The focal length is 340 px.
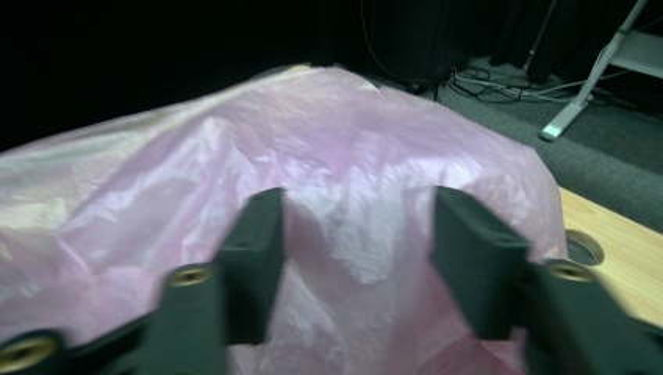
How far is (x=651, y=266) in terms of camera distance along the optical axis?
0.366 m

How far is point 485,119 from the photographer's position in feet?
5.472

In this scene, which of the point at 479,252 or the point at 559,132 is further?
the point at 559,132

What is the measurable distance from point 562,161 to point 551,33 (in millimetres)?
757

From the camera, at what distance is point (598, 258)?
1.222 feet

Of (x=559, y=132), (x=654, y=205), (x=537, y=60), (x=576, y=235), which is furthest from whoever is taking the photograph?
(x=537, y=60)

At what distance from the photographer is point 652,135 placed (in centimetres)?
158.4

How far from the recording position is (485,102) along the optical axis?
5.798 ft

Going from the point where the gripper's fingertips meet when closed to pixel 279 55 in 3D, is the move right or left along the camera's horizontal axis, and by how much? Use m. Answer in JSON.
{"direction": "left", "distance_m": 0.262}

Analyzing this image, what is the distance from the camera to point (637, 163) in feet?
4.757

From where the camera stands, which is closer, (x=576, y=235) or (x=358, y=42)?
(x=576, y=235)

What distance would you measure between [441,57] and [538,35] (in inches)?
24.35

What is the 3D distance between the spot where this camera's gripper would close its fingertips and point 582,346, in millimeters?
72

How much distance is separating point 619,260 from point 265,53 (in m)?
1.558

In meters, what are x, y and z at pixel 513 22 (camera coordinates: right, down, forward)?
(1.016, -0.916, 1.874)

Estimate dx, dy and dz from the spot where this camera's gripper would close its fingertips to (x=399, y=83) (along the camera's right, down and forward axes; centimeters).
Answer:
(34.8, -54.5, 164.9)

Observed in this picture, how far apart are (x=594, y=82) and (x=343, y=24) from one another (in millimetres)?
1222

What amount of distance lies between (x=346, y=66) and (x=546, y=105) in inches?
41.72

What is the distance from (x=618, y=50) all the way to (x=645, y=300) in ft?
5.480

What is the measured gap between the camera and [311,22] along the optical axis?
1.592 m

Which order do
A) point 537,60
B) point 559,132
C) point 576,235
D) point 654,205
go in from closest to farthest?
point 576,235, point 654,205, point 559,132, point 537,60

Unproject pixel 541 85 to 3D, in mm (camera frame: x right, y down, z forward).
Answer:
(1163, -564, 1861)

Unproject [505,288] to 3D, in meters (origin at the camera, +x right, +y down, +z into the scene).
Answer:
(0.036, 0.021, 0.070)

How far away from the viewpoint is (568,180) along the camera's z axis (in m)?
1.377

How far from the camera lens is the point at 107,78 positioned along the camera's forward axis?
46.74 inches

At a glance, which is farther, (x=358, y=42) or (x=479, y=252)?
(x=358, y=42)

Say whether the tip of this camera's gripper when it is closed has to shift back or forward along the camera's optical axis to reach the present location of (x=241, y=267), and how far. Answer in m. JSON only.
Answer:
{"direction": "back", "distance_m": 0.045}
